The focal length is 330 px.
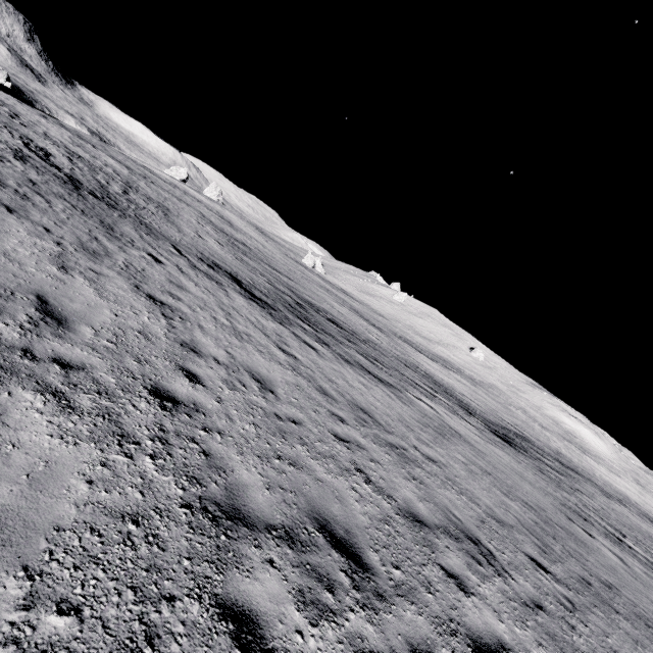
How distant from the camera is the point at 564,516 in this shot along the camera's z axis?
13.6 m

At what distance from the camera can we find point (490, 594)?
5.65 metres

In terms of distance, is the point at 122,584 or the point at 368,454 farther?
the point at 368,454

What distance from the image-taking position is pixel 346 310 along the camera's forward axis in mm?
38938

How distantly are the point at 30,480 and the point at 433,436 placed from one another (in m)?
12.1

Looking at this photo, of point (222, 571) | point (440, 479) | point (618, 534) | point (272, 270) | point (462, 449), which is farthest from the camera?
point (272, 270)

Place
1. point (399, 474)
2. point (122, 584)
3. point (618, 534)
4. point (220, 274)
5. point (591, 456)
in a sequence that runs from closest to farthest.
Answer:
point (122, 584) → point (399, 474) → point (220, 274) → point (618, 534) → point (591, 456)

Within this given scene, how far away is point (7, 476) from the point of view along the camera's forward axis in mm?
2902

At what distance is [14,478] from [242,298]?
1155 cm

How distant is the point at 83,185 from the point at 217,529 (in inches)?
688

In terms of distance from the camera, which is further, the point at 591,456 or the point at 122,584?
the point at 591,456

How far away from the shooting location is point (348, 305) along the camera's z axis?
46.4 metres

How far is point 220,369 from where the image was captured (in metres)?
7.11

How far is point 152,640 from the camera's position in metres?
2.51

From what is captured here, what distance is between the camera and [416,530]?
20.0 feet

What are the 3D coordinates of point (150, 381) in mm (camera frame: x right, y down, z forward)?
(-2864, 888, 5312)

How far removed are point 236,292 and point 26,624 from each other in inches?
510

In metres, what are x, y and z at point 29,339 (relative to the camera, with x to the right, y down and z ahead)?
(-4.13, 0.18, 4.54)

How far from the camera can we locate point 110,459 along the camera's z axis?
3.65m

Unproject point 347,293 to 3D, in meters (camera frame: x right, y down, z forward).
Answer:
(4.28, -6.78, 66.75)

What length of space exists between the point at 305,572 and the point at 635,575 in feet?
50.6

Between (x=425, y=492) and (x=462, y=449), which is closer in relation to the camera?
(x=425, y=492)

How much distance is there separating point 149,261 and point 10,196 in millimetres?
3569
